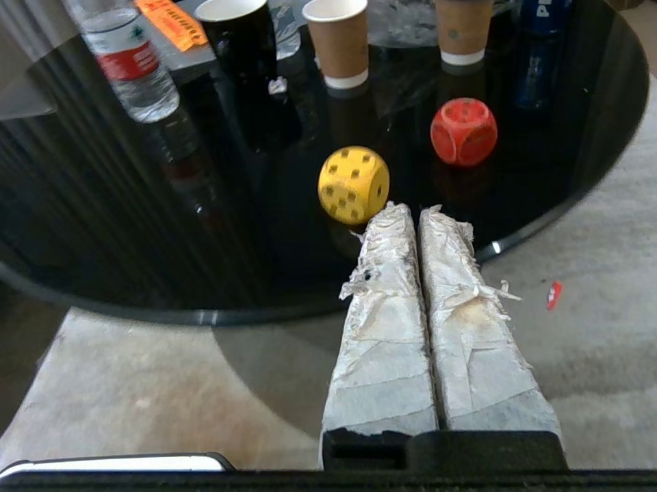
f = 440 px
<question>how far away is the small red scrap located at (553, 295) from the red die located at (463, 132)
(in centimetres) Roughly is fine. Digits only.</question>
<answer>53</answer>
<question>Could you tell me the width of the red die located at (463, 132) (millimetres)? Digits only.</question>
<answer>66</answer>
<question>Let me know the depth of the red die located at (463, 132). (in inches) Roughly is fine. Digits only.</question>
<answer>16</answer>
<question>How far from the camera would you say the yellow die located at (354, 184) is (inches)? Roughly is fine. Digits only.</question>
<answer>15</answer>
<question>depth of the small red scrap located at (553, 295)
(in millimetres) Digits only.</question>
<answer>838</answer>
